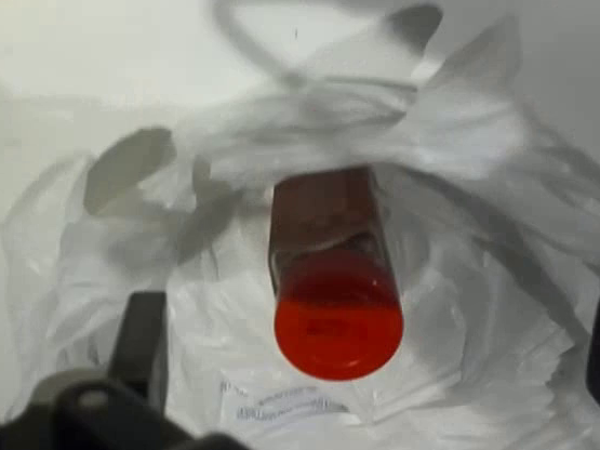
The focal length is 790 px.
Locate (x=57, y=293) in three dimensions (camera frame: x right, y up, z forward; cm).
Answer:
(-9.2, -2.6, 29.5)

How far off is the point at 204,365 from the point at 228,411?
0.098 feet

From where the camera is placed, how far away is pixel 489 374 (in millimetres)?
406

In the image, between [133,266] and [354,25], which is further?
[354,25]

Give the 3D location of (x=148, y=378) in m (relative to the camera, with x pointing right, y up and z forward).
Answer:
(-0.024, -0.024, 0.125)

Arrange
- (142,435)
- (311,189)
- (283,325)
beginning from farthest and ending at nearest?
1. (311,189)
2. (283,325)
3. (142,435)

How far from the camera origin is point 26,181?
1.206 feet

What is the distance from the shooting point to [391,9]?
1.113ft

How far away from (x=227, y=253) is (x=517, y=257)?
13.5cm

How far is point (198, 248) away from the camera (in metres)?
0.376

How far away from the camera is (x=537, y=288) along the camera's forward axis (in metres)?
0.385

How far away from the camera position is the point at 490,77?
1.105 feet

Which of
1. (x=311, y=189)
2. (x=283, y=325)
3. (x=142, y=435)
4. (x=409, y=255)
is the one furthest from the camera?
(x=409, y=255)

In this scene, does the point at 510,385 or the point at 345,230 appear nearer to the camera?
the point at 345,230

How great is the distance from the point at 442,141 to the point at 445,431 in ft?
0.627

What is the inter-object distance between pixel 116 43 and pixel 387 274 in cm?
16.0

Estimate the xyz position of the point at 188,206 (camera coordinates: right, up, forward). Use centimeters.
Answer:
(-4.1, 0.7, 28.5)

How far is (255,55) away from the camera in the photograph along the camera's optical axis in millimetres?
346

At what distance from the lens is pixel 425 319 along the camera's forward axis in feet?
1.257

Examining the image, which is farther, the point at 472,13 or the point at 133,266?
the point at 472,13

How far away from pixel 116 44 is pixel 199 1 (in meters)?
0.042

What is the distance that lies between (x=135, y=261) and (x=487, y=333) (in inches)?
7.37

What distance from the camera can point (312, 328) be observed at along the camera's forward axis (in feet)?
0.894
